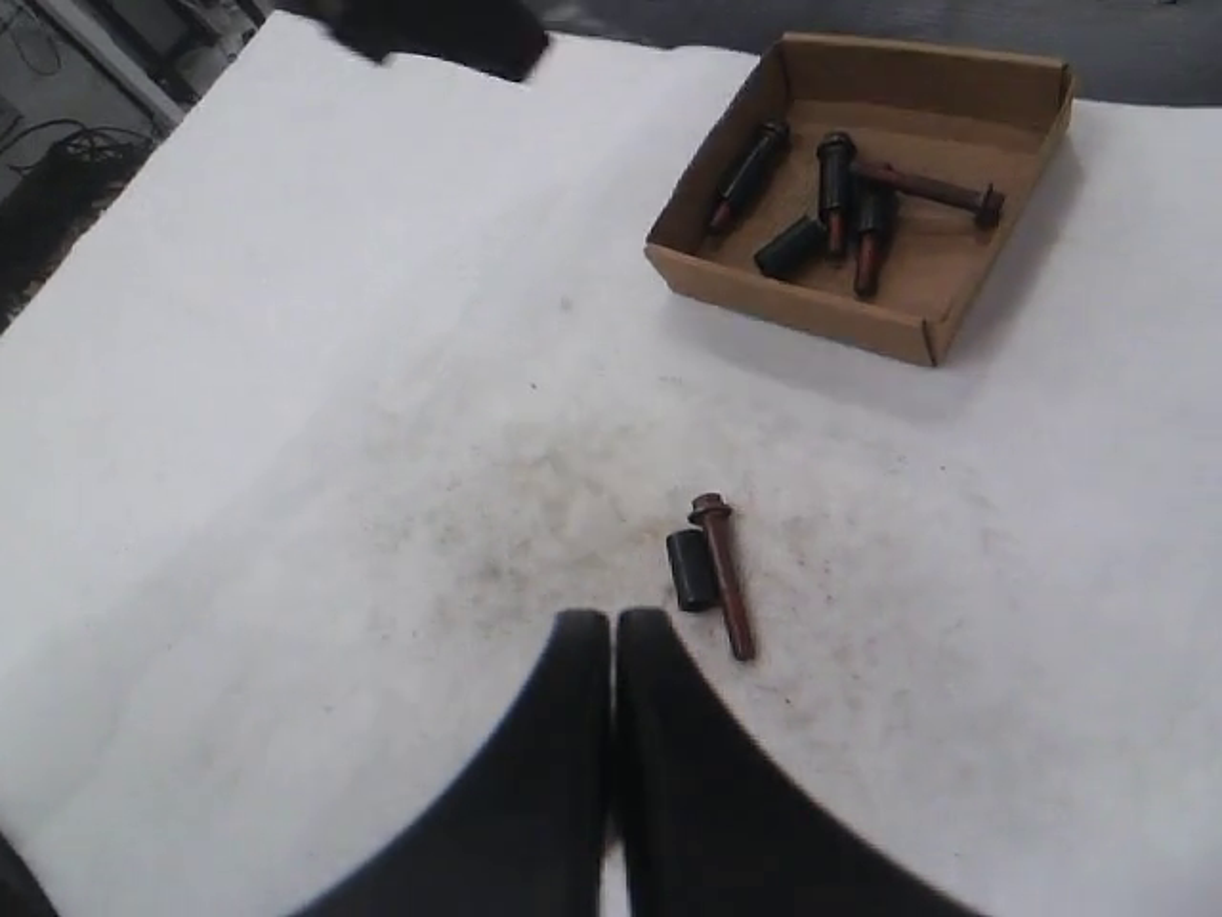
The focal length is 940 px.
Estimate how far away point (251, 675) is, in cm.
49.6
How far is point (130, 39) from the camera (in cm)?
188.3
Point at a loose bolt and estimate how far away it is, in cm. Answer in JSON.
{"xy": [726, 583], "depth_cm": 40.8}
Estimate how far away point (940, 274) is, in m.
0.451
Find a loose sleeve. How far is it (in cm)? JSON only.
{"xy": [688, 570], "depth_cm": 41.3}
